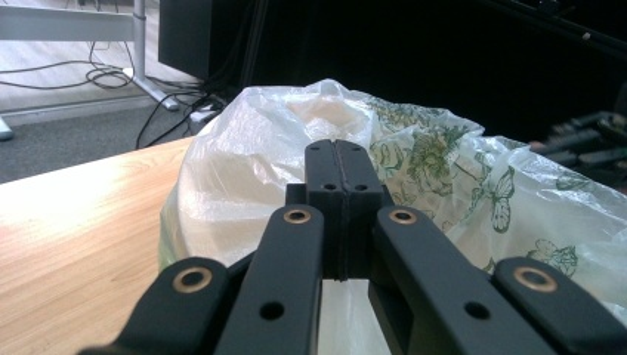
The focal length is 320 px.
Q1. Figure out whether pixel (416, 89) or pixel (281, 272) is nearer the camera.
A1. pixel (281, 272)

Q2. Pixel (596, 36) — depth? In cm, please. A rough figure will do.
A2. 89 centimetres

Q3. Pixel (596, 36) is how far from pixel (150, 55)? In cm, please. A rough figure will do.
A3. 240 centimetres

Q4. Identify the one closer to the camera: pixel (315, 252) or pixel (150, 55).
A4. pixel (315, 252)

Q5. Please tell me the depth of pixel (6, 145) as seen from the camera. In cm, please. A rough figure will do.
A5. 128 centimetres

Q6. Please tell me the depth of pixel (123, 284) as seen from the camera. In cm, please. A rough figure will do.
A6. 36 centimetres

